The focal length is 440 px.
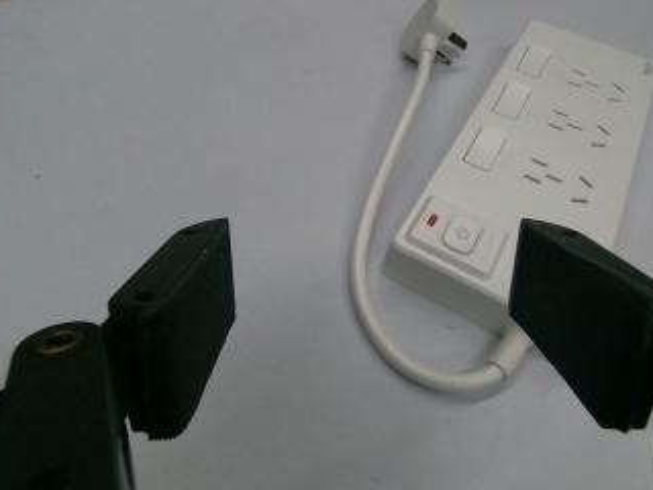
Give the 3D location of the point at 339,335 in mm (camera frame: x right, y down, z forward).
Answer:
(6, 38, 188)

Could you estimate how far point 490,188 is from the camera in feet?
0.668

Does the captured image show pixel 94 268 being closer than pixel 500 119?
Yes

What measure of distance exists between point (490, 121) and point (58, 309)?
0.223 meters

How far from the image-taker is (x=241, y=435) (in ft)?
0.542

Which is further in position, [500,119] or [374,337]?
[500,119]

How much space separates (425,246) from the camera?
0.183 m

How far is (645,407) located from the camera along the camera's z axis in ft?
0.222

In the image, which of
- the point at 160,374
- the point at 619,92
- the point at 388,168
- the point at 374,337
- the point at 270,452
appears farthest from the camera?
the point at 619,92

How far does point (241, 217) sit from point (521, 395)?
149 mm

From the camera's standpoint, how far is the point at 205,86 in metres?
0.272

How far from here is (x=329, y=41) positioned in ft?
0.998

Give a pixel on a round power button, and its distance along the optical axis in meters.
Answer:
[460, 233], 0.186 meters

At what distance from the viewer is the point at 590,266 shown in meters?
0.077

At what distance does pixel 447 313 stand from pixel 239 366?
92 mm

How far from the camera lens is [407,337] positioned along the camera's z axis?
189mm

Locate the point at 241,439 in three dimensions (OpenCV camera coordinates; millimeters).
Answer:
(-31, 72, 165)

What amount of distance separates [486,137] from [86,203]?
0.658 feet

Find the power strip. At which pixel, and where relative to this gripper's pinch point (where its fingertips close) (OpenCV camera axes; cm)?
[525, 172], offset (8.2, -3.7, 9.9)
